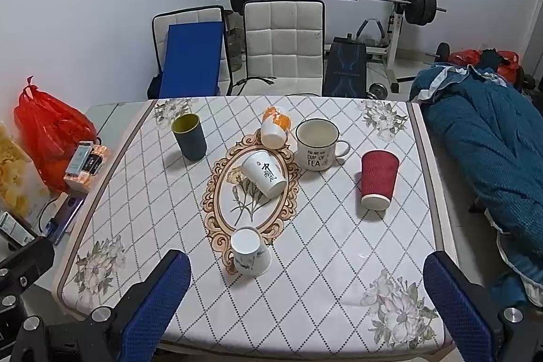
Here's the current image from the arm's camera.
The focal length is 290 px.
Which way, right or left in the camera's view, would the red paper cup at (377, 179) move if kicked on the side turned toward the dark cup at (189, 136)? right
To back away from the dark cup at (189, 136), should the gripper move toward the left or right side of the image? right
If the image were spun a whole turn in its own plane, would the red paper cup at (377, 179) lie to the left or right of the small white cup at (249, 251)? right
